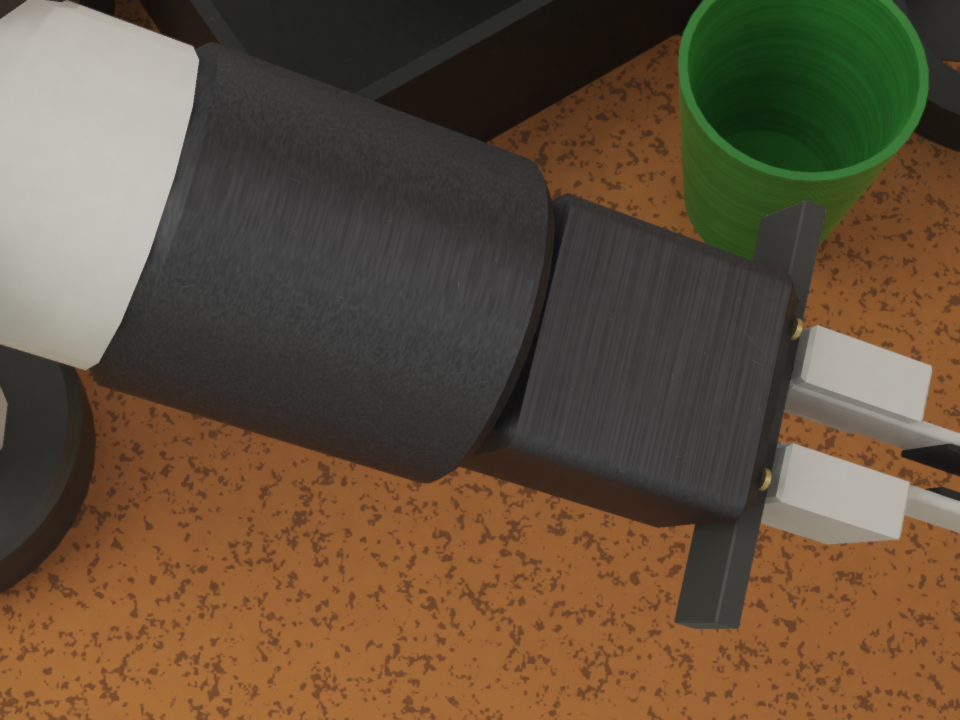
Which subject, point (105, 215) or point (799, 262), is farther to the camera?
point (799, 262)

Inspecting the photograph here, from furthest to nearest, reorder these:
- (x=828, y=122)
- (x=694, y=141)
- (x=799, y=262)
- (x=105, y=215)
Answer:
(x=828, y=122) → (x=694, y=141) → (x=799, y=262) → (x=105, y=215)

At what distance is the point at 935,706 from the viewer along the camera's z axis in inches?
25.04

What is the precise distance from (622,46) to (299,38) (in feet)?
0.404

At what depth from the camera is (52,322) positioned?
35.6 centimetres

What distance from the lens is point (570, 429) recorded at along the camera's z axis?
1.261ft

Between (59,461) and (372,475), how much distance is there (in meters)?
0.108

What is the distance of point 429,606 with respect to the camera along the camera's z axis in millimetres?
646

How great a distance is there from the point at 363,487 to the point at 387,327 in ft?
1.003

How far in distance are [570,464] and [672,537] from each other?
0.913 feet

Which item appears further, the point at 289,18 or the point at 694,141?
the point at 289,18

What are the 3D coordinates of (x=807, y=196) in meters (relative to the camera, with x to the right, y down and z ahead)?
(0.107, -0.054, 0.623)

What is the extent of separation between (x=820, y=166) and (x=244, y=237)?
0.399 meters

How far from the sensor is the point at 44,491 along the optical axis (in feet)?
2.042

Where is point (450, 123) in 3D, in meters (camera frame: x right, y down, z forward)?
(-0.011, -0.085, 0.682)

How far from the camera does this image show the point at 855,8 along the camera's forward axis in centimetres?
64.4

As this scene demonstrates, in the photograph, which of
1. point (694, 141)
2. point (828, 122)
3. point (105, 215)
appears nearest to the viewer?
point (105, 215)

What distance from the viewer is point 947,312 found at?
0.691 meters

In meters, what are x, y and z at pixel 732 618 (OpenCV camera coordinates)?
(0.054, 0.055, 0.405)

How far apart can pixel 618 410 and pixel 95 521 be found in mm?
315

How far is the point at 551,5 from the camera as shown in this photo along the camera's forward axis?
652mm

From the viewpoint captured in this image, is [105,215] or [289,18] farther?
[289,18]

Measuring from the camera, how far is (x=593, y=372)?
1.273 ft
